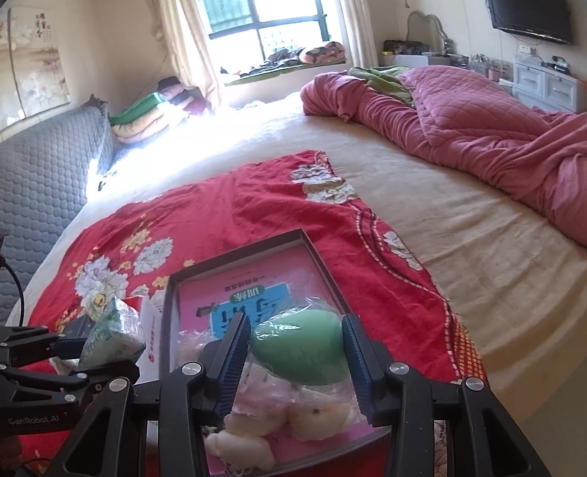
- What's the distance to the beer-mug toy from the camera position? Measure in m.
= Not in this picture
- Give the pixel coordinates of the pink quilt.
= (491, 126)
